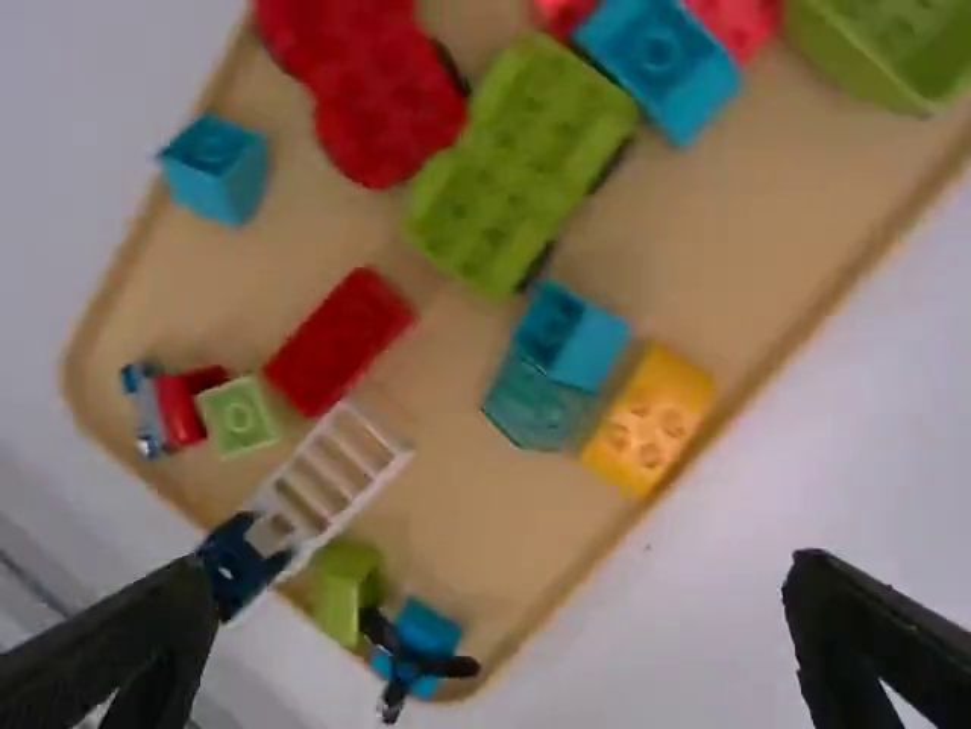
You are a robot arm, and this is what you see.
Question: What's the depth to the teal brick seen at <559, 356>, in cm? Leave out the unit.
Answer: 23.0

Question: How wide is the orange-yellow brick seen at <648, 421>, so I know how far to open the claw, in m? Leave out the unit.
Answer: 0.036

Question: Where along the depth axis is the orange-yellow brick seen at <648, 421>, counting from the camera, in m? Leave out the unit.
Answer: 0.240

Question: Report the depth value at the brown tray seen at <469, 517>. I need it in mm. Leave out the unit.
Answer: 285

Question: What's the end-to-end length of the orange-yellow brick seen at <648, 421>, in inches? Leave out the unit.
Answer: 2.4

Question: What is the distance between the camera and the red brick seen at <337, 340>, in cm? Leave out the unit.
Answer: 25.8

